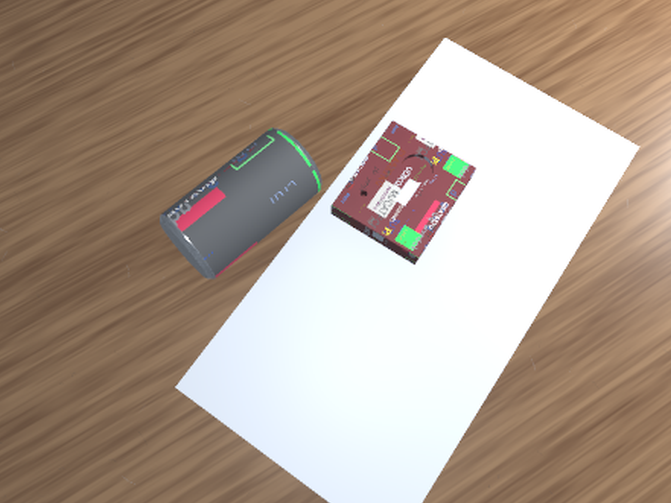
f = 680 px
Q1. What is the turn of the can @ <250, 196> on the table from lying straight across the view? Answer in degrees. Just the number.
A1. 43

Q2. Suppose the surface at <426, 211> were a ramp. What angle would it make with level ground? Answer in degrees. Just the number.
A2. 0

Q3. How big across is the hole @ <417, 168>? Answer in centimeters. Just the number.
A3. 3

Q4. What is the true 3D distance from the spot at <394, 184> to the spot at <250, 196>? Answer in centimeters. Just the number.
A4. 13

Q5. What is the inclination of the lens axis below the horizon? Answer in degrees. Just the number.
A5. 70

